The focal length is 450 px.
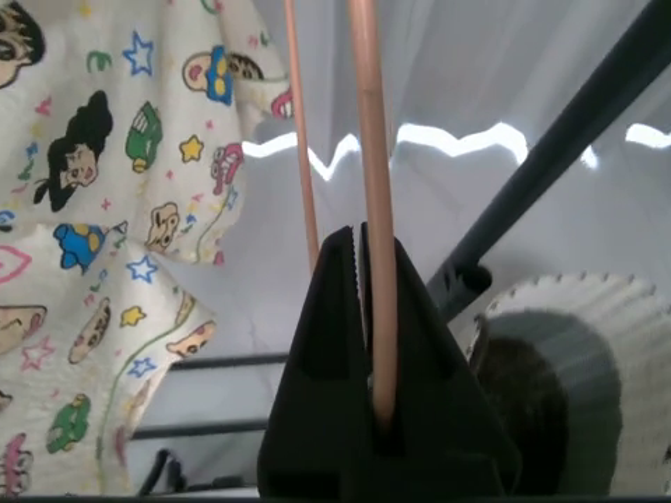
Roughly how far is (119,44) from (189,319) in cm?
24.3

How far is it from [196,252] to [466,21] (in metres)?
0.784

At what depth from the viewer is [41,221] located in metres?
0.239

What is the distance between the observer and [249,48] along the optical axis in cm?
37.0

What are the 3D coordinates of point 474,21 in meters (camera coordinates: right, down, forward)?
(0.281, -0.467, 0.919)

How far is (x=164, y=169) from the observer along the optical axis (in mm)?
339

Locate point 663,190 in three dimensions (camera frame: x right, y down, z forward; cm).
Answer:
(95.4, -17.8, 133.4)

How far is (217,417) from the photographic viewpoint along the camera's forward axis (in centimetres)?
100.2

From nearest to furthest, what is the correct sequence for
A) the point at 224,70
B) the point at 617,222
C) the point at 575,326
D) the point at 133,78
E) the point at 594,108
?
the point at 594,108, the point at 133,78, the point at 224,70, the point at 575,326, the point at 617,222

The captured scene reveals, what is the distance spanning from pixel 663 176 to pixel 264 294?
1214 millimetres

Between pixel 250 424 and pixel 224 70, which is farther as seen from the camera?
pixel 250 424

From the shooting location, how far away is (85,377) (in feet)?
1.125

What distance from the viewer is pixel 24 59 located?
7.48 inches

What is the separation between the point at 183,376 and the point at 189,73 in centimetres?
85.7

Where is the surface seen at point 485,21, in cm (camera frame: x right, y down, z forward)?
(30.5, -46.9, 92.2)

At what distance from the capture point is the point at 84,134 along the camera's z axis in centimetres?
24.1

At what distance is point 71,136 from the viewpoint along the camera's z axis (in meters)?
0.232

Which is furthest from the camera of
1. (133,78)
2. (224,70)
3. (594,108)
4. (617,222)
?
(617,222)

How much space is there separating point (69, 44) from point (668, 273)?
1.439 meters

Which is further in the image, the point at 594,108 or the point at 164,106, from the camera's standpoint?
the point at 164,106

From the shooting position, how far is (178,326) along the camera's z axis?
406 mm

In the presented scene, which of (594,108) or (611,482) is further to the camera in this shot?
(611,482)

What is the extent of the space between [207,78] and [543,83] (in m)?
1.029
